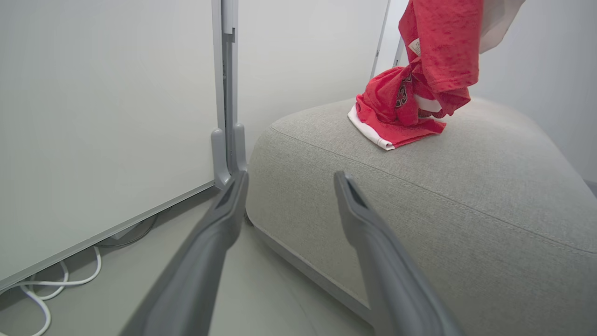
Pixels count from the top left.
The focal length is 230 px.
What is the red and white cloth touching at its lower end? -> It is touching the top of a large, light grey padded piece of furniture.
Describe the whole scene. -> A red and white cloth is bunched up on top of a rounded, light grey padded seat, and it extends up past the top of the photo. Pale panels stand behind and to the left of the seat, and a white cable lies on the grey floor at the lower left. Two dark grey gripper fingers reach in from the bottom.
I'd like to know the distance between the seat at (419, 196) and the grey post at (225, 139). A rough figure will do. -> Around 566 millimetres
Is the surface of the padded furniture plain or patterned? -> It is a plain grey fabric with a thin seam running across it.
